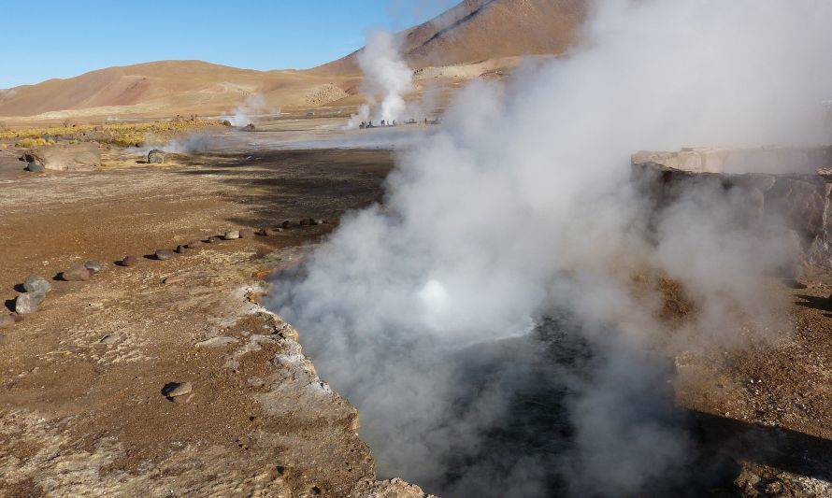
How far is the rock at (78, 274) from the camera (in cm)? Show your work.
Endpoints: (61, 274), (91, 273)
Real size ≈ 35.9 cm
Size in the image = √((91 - 61)² + (274 - 273)²) = 30 px
Focal length ≈ 530 px
Distance from the camera = focal length × real size / size in the image = 530 × 35.9 / 30 = 634.2 cm
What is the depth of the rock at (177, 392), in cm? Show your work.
Endpoints: (162, 392), (192, 391)
Real size ≈ 21.4 cm
Size in the image = √((192 - 162)² + (392 - 391)²) = 30 px
Distance from the camera = focal length × real size / size in the image = 530 × 21.4 / 30 = 378.1 cm
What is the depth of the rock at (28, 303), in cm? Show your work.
Endpoints: (14, 302), (42, 301)
Real size ≈ 27.3 cm
Size in the image = √((42 - 14)² + (302 - 301)²) = 28 px
Distance from the camera = focal length × real size / size in the image = 530 × 27.3 / 28 = 516.8 cm
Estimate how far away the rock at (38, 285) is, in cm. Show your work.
Endpoints: (23, 282), (51, 287)
Real size ≈ 30.1 cm
Size in the image = √((51 - 23)² + (287 - 282)²) = 28 px
Distance from the camera = focal length × real size / size in the image = 530 × 30.1 / 28 = 569.8 cm
